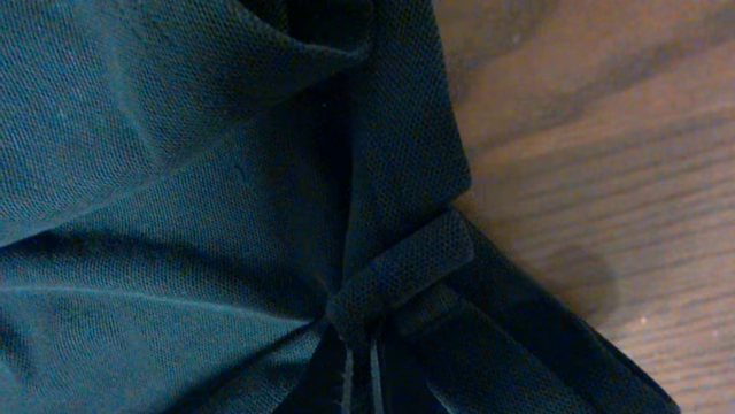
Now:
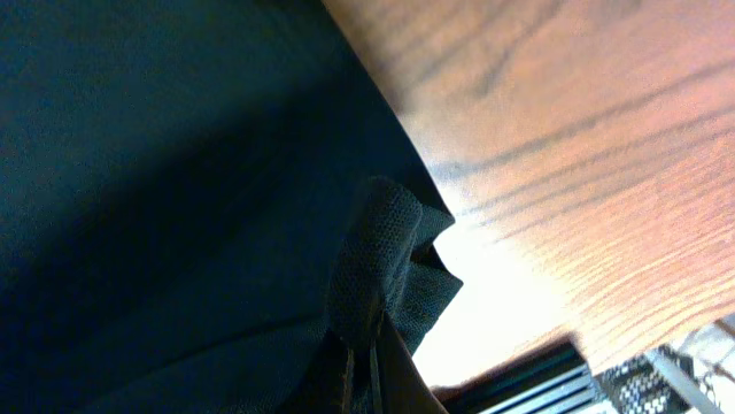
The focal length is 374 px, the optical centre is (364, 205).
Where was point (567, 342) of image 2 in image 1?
out of view
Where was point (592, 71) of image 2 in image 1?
out of view
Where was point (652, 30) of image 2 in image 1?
out of view
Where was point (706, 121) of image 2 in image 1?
out of view
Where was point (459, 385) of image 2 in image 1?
out of view
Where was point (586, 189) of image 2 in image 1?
out of view
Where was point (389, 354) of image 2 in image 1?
on the gripper
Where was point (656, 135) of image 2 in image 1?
out of view
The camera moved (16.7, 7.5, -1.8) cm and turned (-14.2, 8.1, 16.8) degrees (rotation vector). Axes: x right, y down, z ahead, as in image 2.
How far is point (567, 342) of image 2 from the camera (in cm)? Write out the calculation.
In image 1: out of view, so can't triangulate
Estimated depth ≈ 27.8 cm
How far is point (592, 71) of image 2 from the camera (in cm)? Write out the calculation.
In image 1: out of view, so can't triangulate
Estimated depth ≈ 18.0 cm
